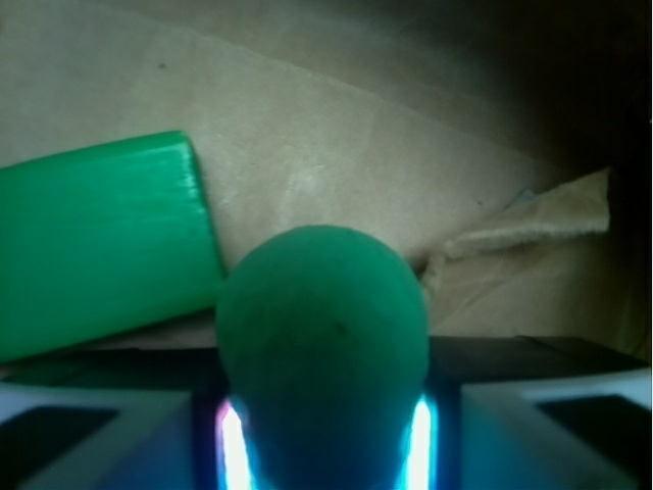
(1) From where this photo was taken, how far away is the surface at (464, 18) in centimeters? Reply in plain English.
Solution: Depth: 7.0 cm.
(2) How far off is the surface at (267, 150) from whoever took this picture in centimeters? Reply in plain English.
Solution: Depth: 6.7 cm.
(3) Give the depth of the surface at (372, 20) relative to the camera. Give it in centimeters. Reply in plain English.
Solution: Looks like 6.8 cm.
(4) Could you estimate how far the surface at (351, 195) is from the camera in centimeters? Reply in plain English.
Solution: Depth: 6.9 cm.
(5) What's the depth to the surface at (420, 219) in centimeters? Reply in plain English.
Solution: The surface at (420, 219) sits about 7.0 cm away.
